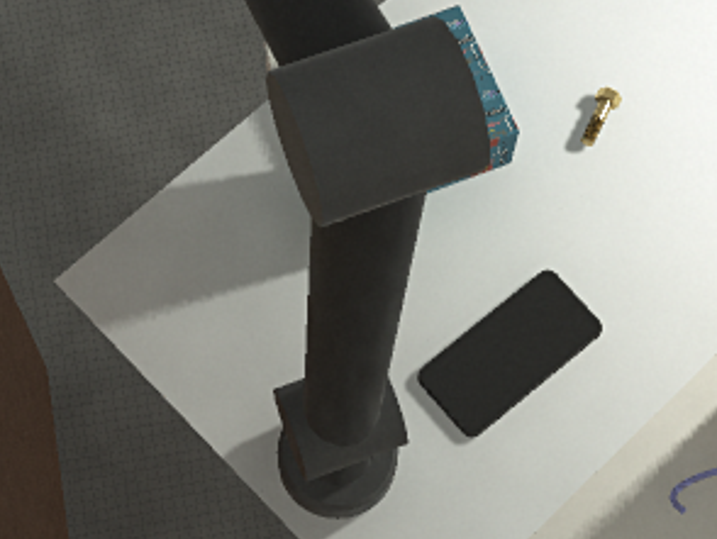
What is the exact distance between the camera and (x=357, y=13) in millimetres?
804

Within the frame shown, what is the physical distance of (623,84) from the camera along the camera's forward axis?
1536mm

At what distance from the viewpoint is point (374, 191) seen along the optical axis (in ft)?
2.492

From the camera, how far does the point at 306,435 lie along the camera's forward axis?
1.253 meters

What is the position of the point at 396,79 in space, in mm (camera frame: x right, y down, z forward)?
(16, -79, 749)

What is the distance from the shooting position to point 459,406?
142.6cm

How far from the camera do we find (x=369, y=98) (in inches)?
29.37

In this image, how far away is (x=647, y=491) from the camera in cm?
141.5

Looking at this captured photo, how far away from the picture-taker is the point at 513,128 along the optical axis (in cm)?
144.7

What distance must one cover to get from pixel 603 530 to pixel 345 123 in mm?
738

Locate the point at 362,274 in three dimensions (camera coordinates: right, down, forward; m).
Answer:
(0.002, 0.002, 0.895)

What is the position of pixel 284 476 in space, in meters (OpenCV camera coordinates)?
(-0.057, 0.159, 1.378)

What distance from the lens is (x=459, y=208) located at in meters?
1.493
